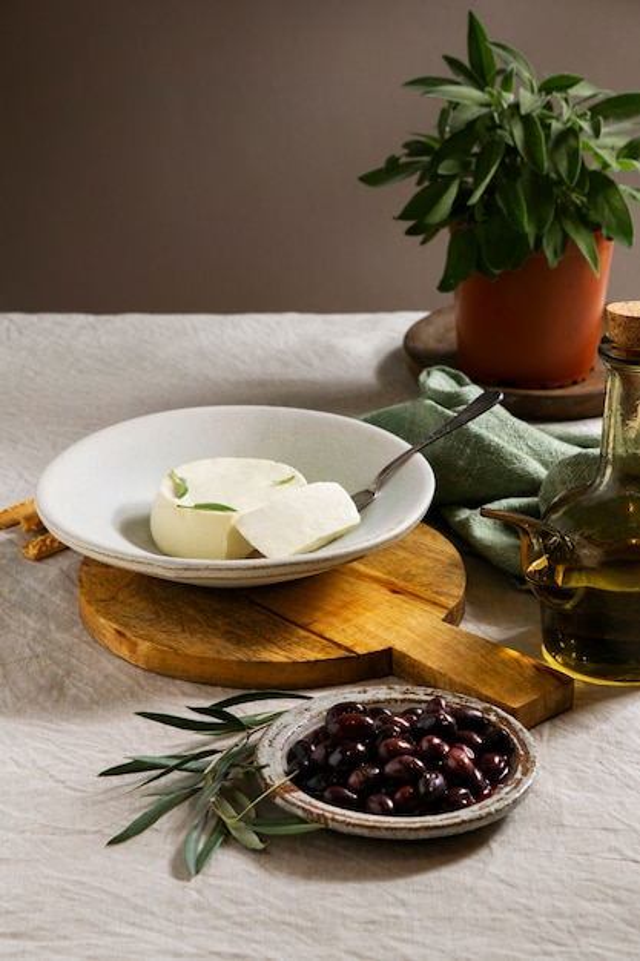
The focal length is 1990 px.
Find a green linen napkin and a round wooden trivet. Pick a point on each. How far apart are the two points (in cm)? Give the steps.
Green linen napkin: pixel (488, 462), depth ≈ 123.4 cm
Round wooden trivet: pixel (323, 630), depth ≈ 108.3 cm
Difference across the image ≈ 13.8 cm
Depth difference = 123.4 − 108.3 = 15.1 cm
Straight-line distance = √(difference across the image² + depth difference²) = √(13.8² + 15.1²) = 20.5 cm
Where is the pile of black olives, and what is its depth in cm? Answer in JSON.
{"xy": [402, 757], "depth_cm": 92.2}
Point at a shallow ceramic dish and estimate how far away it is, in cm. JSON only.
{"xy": [174, 438], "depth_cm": 125.8}
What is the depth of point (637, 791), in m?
0.967
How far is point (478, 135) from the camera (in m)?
1.340
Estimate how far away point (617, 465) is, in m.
1.035
